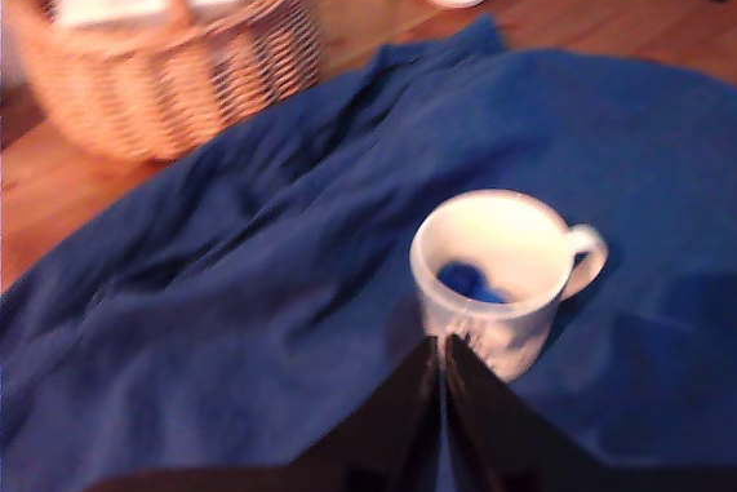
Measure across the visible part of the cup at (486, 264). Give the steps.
Real span ≈ 8.5 cm
Edge pixels: (425, 220), (554, 314)
Span in pixels = √((554 − 425)² + (314 − 220)²) = 160 px
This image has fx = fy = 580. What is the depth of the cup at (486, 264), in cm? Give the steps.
Depth = focal length × real span / span in pixels = 580 × 8.5 / 160 = 30.8 cm
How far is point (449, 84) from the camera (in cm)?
45.9
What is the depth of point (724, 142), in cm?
44.4
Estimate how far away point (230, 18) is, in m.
0.394
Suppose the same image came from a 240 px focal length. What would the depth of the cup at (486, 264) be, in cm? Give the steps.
Depth = focal length × real span / span in pixels = 240 × 8.5 / 160 = 12.8 cm
